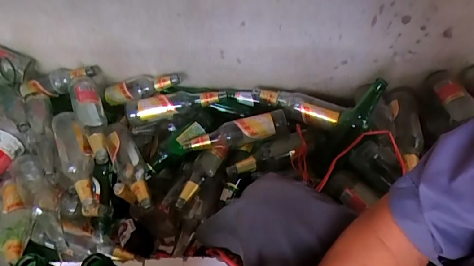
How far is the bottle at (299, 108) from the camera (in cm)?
87.2
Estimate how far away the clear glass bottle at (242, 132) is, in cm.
83.2
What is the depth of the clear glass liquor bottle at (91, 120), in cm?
82.8
